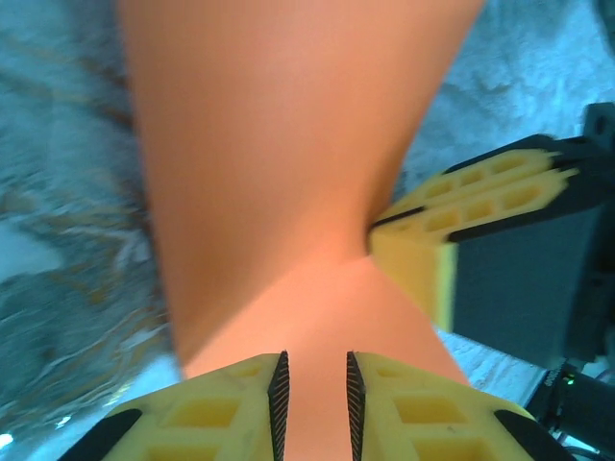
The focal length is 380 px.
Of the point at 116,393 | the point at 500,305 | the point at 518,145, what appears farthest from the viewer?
the point at 518,145

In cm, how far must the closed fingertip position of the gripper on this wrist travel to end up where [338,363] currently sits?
5.8

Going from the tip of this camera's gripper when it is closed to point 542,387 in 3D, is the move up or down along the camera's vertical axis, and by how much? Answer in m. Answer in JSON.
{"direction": "down", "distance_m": 0.118}

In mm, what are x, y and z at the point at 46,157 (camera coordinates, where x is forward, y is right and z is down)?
(74, -52, -14)

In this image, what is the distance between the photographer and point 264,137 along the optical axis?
10.3cm

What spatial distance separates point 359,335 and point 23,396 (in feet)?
0.36

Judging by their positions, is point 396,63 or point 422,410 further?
point 396,63

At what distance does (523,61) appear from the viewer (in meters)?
0.20

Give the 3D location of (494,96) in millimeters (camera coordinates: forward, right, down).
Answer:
(190, 93, -68)

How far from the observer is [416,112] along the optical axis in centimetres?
14.9

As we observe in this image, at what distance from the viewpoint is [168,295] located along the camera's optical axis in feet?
0.32

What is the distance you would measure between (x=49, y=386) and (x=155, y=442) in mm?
44

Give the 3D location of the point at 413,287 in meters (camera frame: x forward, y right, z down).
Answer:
(0.127, 0.034, 0.019)

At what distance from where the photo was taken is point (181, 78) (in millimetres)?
87

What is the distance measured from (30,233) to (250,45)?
0.07 metres

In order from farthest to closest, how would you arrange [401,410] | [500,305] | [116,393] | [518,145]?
[518,145]
[500,305]
[116,393]
[401,410]

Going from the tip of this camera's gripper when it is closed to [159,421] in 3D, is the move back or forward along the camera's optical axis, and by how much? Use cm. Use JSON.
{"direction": "back", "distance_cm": 3.4}

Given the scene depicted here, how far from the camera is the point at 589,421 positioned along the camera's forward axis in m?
0.35

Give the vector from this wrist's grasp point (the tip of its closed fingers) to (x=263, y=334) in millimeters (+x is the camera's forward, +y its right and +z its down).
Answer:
(27, -17, -2)

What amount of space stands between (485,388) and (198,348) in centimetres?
23.7

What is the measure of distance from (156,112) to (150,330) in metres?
0.05

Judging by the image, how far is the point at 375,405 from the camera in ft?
0.21

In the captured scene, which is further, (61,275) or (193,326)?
(193,326)

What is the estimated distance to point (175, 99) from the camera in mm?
88

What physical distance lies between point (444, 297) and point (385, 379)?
0.05 meters

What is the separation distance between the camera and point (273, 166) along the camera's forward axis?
0.350ft

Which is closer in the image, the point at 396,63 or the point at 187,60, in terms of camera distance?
the point at 187,60
